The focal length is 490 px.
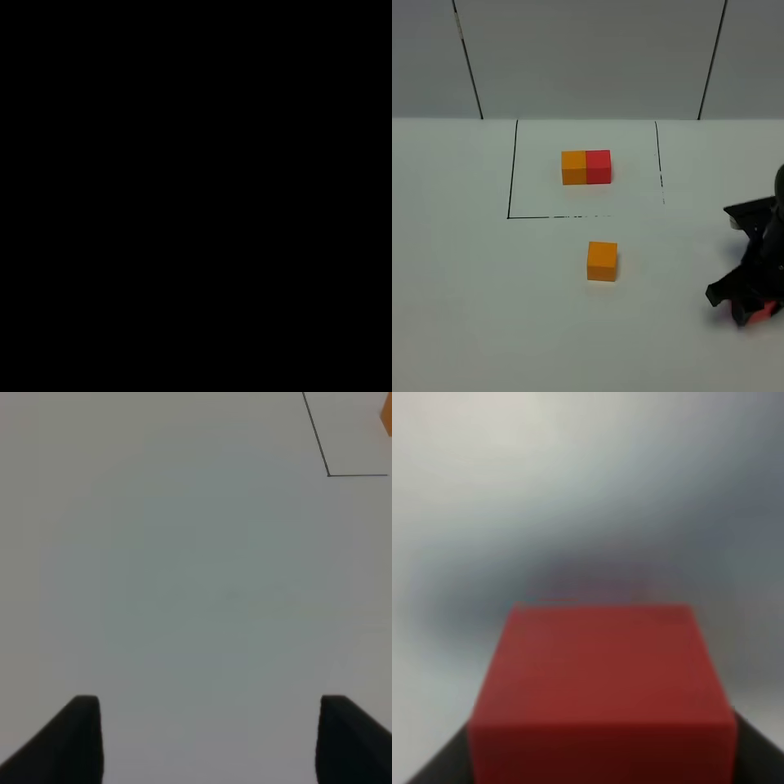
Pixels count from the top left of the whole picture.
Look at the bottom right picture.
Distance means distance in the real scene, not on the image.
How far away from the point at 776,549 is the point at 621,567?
1.37 inches

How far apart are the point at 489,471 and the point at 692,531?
47 mm

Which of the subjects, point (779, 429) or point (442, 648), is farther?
point (442, 648)

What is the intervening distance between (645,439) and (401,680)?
3.54 inches

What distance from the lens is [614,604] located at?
12.3cm

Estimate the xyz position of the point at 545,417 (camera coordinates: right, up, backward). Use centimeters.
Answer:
(-0.9, 3.5, -10.2)

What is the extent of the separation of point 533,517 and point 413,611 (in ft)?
0.13

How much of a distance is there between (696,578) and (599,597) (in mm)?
24

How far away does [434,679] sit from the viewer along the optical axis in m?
0.13

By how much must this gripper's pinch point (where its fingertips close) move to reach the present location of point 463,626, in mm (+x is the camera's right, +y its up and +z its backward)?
(-34, 22, -6)

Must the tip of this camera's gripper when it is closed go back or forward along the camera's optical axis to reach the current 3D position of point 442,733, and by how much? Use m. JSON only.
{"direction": "forward", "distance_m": 0.023}

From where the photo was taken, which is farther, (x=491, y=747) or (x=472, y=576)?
(x=472, y=576)

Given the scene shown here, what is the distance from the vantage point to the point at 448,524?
11.3 centimetres

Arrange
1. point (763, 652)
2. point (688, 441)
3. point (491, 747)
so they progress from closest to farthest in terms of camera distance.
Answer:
1. point (491, 747)
2. point (688, 441)
3. point (763, 652)

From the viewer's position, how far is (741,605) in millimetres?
119

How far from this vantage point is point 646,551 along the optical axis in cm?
11.4

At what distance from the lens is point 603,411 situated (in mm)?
101

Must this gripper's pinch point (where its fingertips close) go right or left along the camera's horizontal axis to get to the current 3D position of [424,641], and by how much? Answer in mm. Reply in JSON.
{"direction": "left", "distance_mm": 45}

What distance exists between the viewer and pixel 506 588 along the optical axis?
12.0 cm

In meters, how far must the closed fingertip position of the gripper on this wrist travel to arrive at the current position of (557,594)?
0.03

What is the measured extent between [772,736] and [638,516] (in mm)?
57

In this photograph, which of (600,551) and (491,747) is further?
(600,551)

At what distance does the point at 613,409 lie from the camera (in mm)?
100

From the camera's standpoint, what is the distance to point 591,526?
11.1cm

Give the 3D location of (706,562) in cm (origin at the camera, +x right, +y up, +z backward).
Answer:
(2.7, 0.6, -11.4)

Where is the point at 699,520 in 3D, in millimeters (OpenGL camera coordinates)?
(25, 15, -110)

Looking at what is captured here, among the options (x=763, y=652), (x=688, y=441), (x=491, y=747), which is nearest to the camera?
(x=491, y=747)
